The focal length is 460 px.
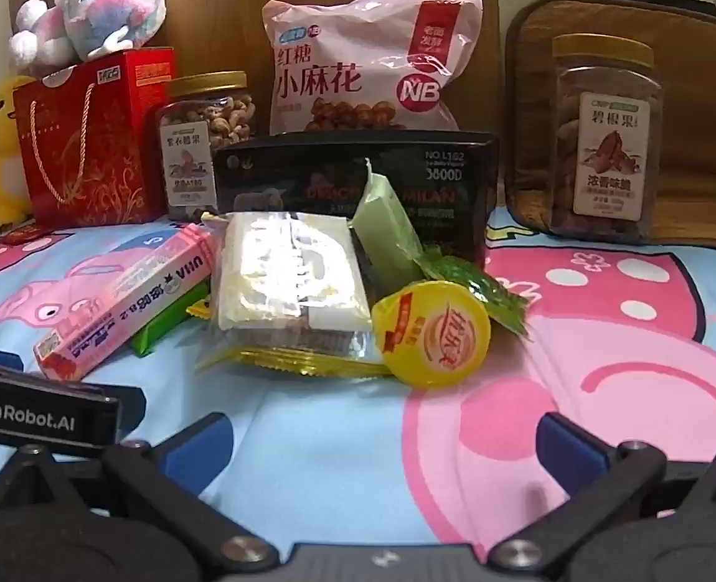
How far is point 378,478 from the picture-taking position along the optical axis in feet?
0.498

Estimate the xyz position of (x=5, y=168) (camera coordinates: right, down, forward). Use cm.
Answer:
(-50.0, -17.7, 50.0)

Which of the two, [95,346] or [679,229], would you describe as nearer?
[95,346]

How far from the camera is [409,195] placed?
295 millimetres

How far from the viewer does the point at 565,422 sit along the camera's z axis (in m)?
0.117

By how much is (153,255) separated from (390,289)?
13.3 cm

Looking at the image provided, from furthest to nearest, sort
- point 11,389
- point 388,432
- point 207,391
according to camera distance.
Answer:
point 207,391
point 388,432
point 11,389

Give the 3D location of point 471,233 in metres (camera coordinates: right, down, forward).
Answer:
(0.073, -0.037, 0.292)

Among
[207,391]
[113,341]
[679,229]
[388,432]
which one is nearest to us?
[388,432]

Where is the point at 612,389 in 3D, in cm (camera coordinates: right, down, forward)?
(11.2, 4.3, 18.0)

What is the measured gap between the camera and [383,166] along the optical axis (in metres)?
0.293

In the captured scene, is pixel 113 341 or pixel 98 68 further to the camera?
pixel 98 68

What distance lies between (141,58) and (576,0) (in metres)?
0.478

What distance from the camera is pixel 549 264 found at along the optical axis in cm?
30.8

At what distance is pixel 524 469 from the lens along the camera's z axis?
14.8 centimetres

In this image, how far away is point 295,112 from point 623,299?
363 mm

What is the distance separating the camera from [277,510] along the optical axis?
14.1 centimetres

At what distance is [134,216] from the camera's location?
19.19 inches

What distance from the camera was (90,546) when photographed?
1.98 inches

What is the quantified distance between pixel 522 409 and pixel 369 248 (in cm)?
11.3

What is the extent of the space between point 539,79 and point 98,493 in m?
0.512

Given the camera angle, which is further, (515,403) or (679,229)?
(679,229)

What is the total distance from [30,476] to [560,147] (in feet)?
1.252
